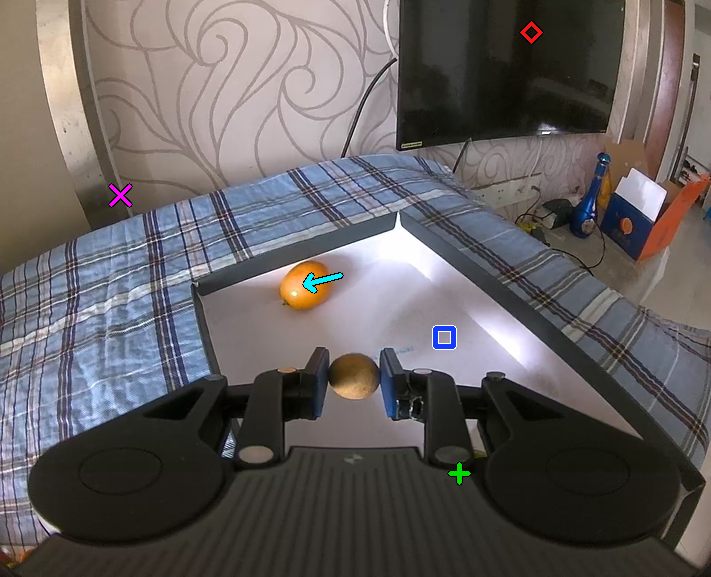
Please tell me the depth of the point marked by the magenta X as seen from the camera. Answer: 395 millimetres
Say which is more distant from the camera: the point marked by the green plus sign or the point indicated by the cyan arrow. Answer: the point indicated by the cyan arrow
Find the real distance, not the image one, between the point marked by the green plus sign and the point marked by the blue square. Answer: 165 millimetres
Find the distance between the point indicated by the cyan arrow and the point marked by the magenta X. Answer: 383 millimetres
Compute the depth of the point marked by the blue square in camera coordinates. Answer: 214 millimetres
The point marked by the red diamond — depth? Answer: 474 millimetres
